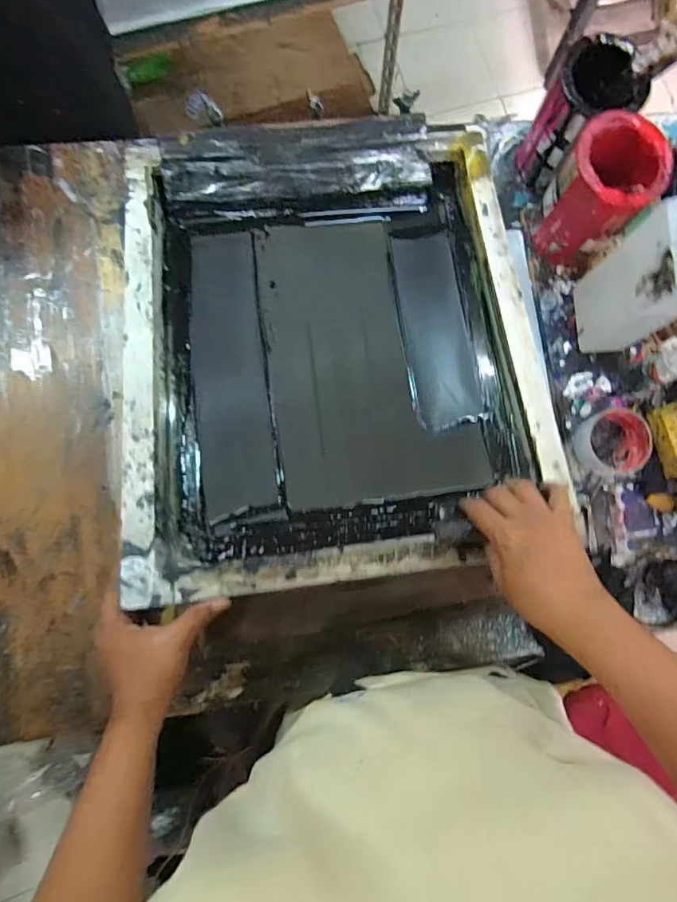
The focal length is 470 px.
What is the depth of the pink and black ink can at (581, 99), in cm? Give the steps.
Endpoints: (516, 154), (636, 52)
Real span ≈ 20.4 cm
Apparent span = sqrt((636 - 516)^2 + (154 - 52)^2) = 157 px
Depth = focal length * real span / apparent span = 470 * 20.4 / 157 = 61.1 cm
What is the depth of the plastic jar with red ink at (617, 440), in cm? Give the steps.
Endpoints: (570, 444), (653, 444)
Real span ≈ 11.0 cm
Apparent span = 653 - 570 = 83 px
Depth = focal length * real span / apparent span = 470 * 11.0 / 83 = 62.3 cm
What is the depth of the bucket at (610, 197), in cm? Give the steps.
Endpoints: (638, 114), (555, 267)
Real span ≈ 21.9 cm
Apparent span = sqrt((638 - 555)^2 + (267 - 114)^2) = 174 px
Depth = focal length * real span / apparent span = 470 * 21.9 / 174 = 59.2 cm
